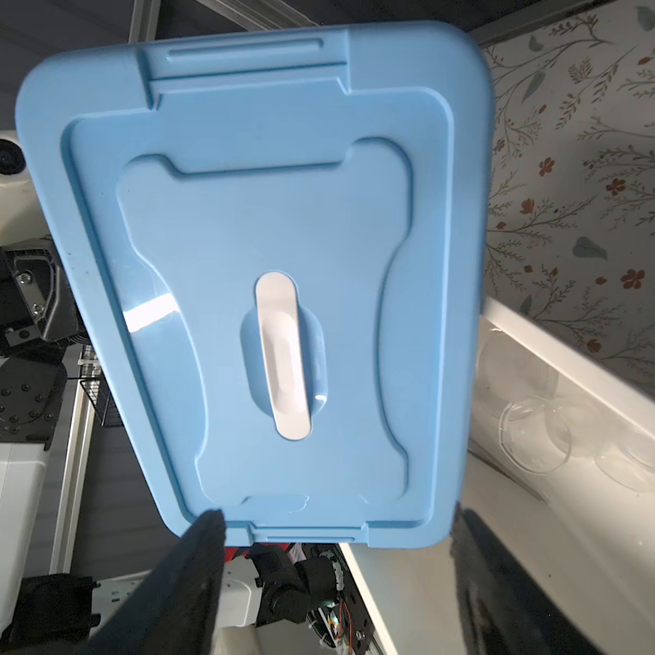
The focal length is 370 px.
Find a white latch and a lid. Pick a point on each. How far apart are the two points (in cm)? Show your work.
White latch: at (275, 287), depth ≈ 15.4 cm
Lid: at (260, 176), depth ≈ 13.6 cm
Difference across the image ≈ 3.7 cm
Depth difference = 15.4 − 13.6 = 1.8 cm
Distance = √(difference across the image² + depth difference²) = √(3.7² + 1.8²) = 4.1 cm
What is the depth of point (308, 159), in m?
0.134
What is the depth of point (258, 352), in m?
0.167
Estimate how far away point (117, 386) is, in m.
0.177
